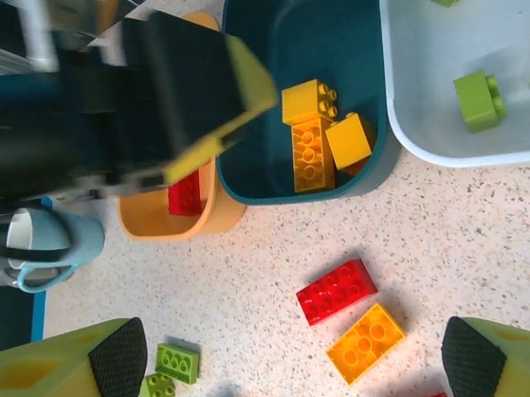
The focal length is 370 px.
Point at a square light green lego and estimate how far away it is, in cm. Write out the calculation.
Location: (482, 104)
Opposite edges: (473, 74), (488, 128)
Apparent size = √((488 - 473)² + (128 - 74)²) = 56 px
Actual size ≈ 3.9 cm
Depth = focal length × actual size / apparent size = 370 × 3.9 / 56 = 25.8 cm
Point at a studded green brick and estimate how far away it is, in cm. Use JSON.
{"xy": [157, 389], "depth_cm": 41.6}
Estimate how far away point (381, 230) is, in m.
0.312
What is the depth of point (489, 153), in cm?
26.6
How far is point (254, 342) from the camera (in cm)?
37.4
